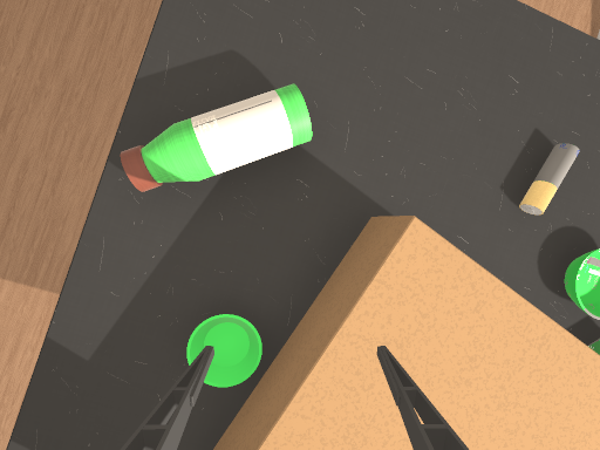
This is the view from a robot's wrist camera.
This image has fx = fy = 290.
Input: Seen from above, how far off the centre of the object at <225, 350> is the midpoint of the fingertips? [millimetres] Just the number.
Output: 57
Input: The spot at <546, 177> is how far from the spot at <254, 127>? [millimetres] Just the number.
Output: 254
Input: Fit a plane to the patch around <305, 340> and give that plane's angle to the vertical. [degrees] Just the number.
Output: 0
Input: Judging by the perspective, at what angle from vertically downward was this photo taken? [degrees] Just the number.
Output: 7
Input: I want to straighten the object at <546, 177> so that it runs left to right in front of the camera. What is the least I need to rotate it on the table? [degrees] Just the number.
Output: 57
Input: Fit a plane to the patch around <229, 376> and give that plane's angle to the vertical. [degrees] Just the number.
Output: 36
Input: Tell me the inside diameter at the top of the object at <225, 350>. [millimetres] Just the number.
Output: 52
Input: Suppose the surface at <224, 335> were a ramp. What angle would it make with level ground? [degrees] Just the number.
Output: 0
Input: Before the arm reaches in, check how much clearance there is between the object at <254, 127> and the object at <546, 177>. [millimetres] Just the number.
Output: 198
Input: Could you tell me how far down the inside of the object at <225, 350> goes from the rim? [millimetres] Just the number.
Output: 11
